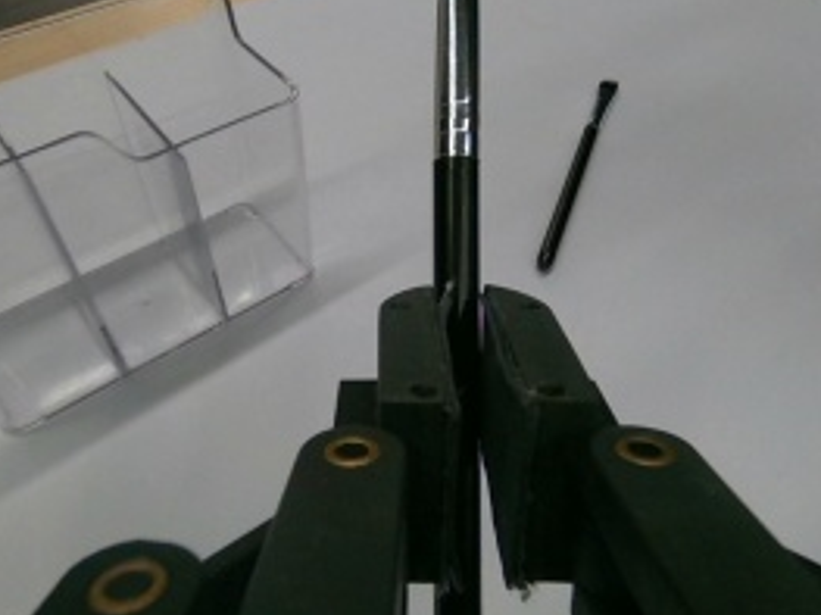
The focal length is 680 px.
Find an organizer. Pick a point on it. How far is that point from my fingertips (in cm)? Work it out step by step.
Where the fingertips would meet: pixel (449, 350), depth ≈ 11.4 cm
Organizer: pixel (57, 188), depth ≈ 18.0 cm
Ahead = object depth - fingertip depth = 18.0 - 11.4 = 6.6 cm
Right of the fingertips ≈ -9.9 cm
Down from the fingertips ≈ -3.9 cm
Distance = √(ahead² + right² + down²) = √(6.6² + (-9.9)² + (-3.9)²) = 12.5 cm
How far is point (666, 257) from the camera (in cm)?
29.0
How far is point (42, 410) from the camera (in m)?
0.231
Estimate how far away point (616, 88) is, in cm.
36.5
